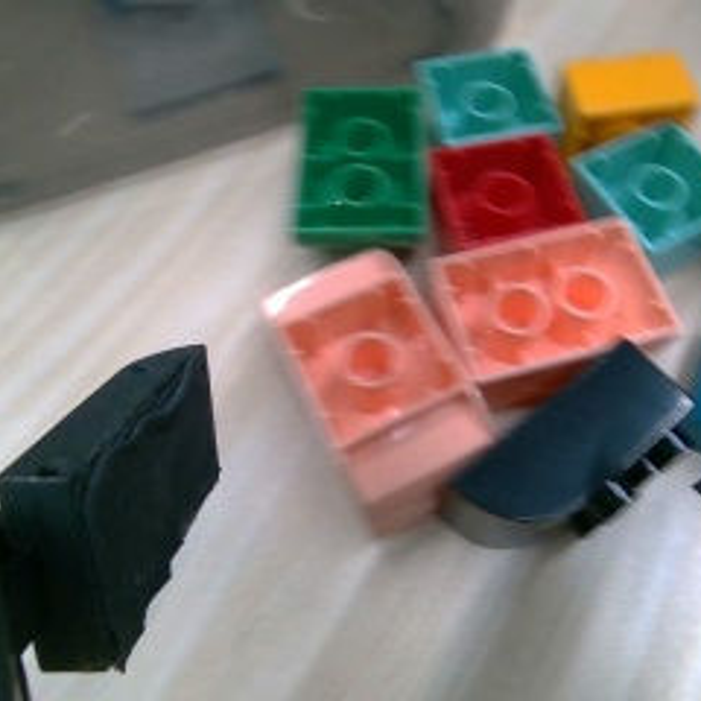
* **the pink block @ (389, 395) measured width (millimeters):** 31
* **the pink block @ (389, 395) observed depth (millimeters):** 137
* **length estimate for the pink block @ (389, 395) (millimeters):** 57
